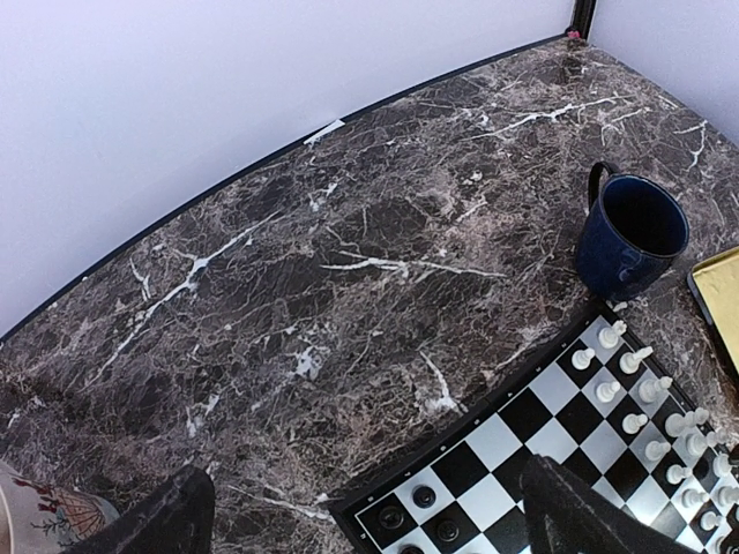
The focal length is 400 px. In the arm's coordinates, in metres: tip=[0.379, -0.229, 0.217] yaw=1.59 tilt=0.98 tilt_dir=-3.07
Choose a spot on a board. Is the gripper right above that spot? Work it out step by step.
Board: at (545, 412)
Going straight down, the gripper lands at: (390, 495)
Offset right in the picture ≈ 0.120 m
Offset up in the picture ≈ 0.051 m
Picture right, in the arm's axes = (cos(yaw), sin(yaw)) = (cos(1.59), sin(1.59)) = (-0.019, 1.000)
Picture up, in the arm's axes = (-sin(yaw), cos(yaw)) = (-1.000, -0.019)
Move = offset right * picture right + offset up * picture up = 0.120 * (-0.019, 1.000) + 0.051 * (-1.000, -0.019) = (-0.053, 0.119) m
New position = tip + move = (0.379, -0.229) + (-0.053, 0.119) = (0.326, -0.110) m
Distance to move = sqrt((-0.053)^2 + 0.119^2) = 0.130 m
Lined up (within 0.02 m)? 0.130 >= 0.02, so no
